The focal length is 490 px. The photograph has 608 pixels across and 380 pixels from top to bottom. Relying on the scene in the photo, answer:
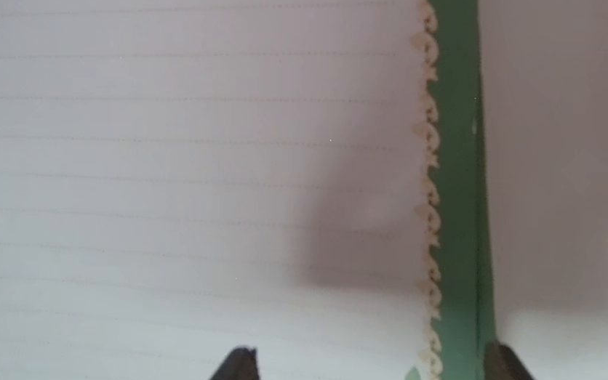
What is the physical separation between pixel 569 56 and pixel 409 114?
0.034 m

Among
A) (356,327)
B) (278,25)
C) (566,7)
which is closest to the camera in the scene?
(566,7)

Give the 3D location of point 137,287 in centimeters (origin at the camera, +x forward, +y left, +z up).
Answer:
(14.2, 4.2, -2.2)

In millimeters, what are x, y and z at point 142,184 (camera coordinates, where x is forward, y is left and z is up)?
(129, 39, 2)

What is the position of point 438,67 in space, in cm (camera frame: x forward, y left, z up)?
(9.5, -2.8, 2.4)

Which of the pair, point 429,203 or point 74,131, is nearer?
point 429,203

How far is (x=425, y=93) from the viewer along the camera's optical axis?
0.098 meters

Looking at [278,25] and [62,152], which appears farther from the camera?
[62,152]

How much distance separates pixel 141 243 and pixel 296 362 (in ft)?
0.159

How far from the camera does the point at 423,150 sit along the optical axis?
0.338ft

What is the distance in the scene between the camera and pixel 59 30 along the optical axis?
0.119 meters

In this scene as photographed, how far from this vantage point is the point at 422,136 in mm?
102

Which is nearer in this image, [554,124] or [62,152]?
[554,124]

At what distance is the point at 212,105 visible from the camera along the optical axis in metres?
0.115

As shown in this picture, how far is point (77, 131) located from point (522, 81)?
0.105 meters

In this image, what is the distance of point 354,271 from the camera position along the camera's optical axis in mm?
120

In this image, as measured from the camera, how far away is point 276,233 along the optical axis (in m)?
0.123

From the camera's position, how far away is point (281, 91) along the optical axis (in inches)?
4.25

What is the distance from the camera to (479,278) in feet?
0.361

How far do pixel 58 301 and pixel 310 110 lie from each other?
0.297ft

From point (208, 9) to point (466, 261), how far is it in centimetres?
7.7

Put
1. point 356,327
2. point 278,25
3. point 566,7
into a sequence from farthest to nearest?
point 356,327 → point 278,25 → point 566,7
